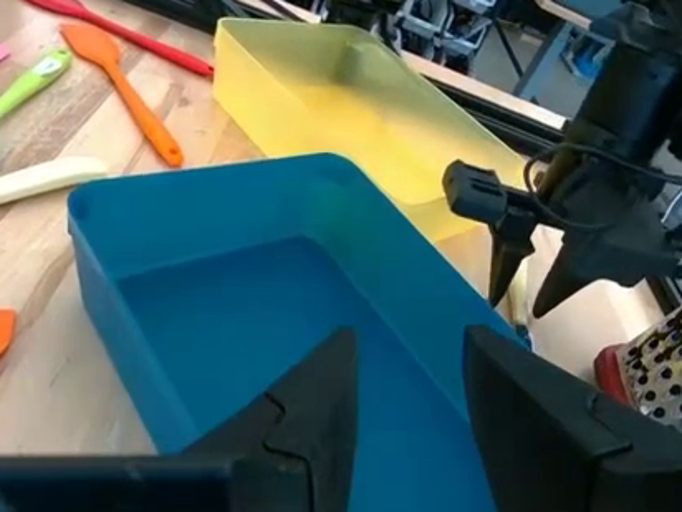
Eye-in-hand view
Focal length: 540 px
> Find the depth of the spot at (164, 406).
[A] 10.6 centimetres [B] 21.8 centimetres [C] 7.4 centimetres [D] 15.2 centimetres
B
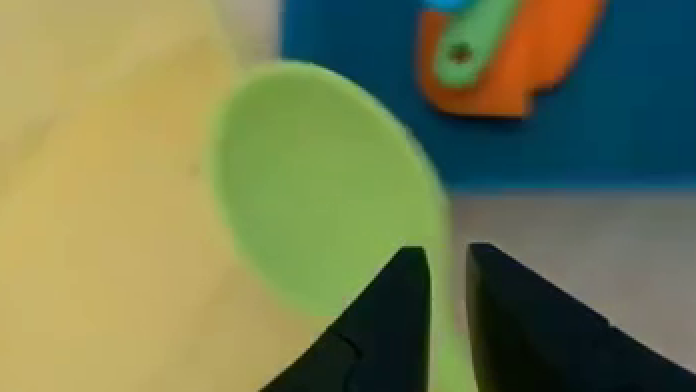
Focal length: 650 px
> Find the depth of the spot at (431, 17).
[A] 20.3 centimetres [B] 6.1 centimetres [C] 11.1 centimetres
A
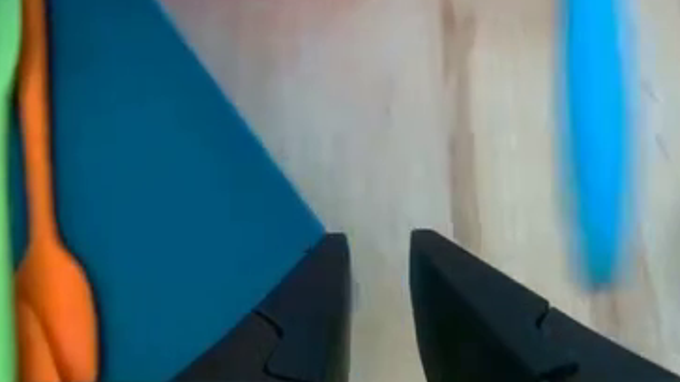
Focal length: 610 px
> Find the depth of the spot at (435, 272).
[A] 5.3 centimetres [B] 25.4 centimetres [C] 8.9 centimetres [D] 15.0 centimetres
C
